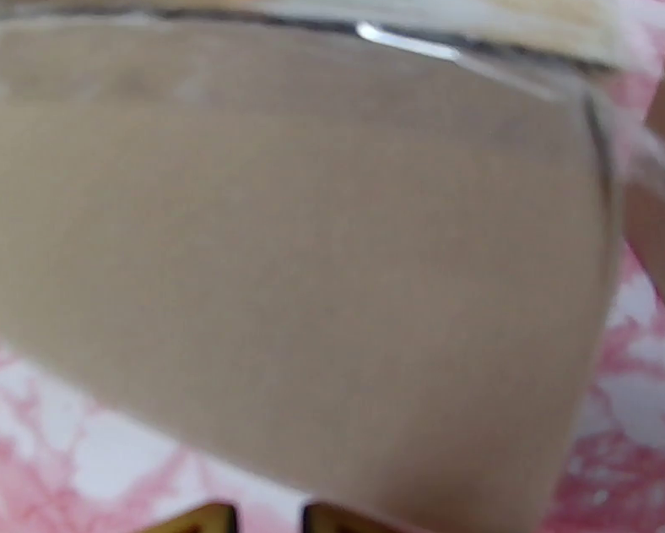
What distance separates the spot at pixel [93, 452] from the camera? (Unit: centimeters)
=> approximately 24.2 cm
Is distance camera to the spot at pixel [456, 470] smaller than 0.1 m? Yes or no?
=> yes
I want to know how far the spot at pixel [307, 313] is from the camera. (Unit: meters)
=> approximately 0.083 m
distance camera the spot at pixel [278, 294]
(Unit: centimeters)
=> approximately 8.4 cm
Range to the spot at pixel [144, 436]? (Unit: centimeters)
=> approximately 24.4 cm
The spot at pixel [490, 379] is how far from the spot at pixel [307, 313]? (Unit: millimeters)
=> approximately 28 mm
